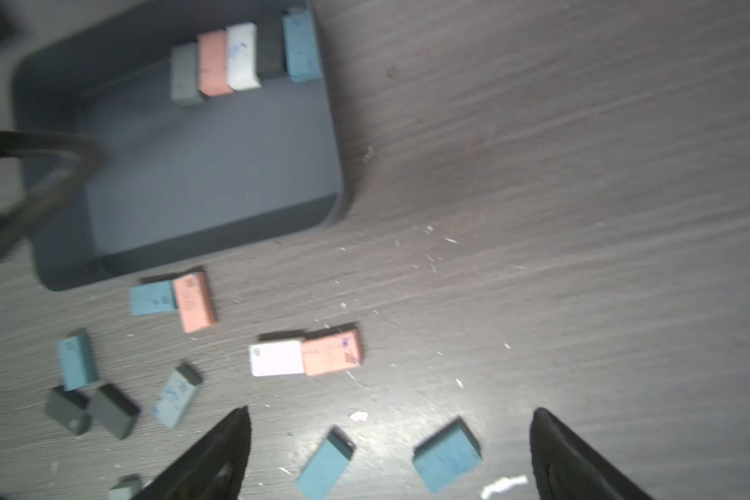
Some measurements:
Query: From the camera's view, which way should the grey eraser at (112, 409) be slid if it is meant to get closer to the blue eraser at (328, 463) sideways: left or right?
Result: Right.
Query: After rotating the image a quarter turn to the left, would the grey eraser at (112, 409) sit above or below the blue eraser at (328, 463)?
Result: Below.
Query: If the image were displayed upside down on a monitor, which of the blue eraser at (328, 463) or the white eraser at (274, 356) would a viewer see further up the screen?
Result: The blue eraser.
